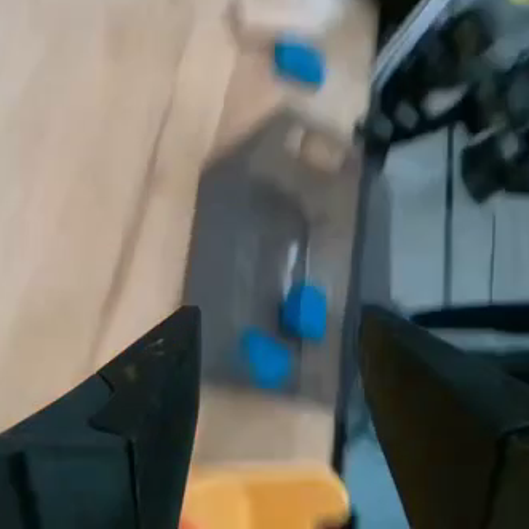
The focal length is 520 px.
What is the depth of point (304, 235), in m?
0.461
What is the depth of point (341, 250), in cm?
49.4
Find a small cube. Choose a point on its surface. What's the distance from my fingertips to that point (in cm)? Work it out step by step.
Where the fingertips would meet: at (276, 337), depth ≈ 11.0 cm
Small cube: at (304, 310), depth ≈ 40.3 cm
Forward = object depth - fingertip depth = 40.3 - 11.0 = 29.3 cm
Right of the fingertips ≈ 4.9 cm
Down from the fingertips ≈ 3.0 cm
Straight-line distance = √(forward² + right² + down²) = √(29.3² + 4.9² + 3.0²) = 29.9 cm
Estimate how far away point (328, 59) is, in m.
0.553
